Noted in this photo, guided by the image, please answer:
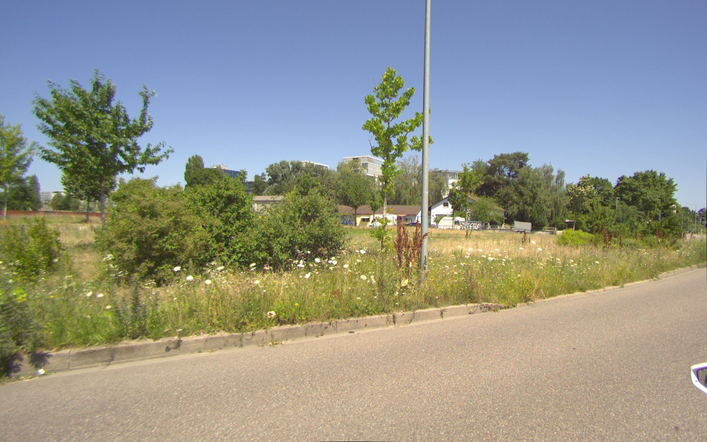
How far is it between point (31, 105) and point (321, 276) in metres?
9.88

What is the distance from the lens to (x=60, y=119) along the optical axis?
441 inches

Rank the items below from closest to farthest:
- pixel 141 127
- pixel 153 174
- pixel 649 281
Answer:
pixel 153 174 → pixel 649 281 → pixel 141 127

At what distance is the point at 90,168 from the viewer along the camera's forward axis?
1131cm

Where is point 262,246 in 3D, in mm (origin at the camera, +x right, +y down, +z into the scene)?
(-2006, 472, 7737)

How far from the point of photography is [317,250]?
8899 millimetres

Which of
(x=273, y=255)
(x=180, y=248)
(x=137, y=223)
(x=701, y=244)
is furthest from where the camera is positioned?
(x=701, y=244)

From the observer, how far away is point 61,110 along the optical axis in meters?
10.2

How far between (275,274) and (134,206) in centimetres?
288

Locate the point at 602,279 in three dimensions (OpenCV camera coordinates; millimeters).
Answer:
(6759, 1458, 9927)

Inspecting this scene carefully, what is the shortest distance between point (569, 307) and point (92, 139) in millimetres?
14475

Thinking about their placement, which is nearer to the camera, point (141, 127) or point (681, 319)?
point (681, 319)

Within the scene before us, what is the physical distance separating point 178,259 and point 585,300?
8.76m

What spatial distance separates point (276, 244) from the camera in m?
7.77

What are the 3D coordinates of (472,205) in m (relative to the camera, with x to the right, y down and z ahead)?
(22.22, -3.27, 69.05)

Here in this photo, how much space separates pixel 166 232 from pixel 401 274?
443 centimetres

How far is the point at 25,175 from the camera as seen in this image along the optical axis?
24.9m

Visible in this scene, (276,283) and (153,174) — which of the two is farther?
(153,174)

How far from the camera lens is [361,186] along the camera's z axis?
1964 inches

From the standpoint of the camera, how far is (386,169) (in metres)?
10.0

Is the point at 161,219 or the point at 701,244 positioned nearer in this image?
the point at 161,219

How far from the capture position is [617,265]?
427 inches

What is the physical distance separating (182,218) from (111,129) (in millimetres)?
6385
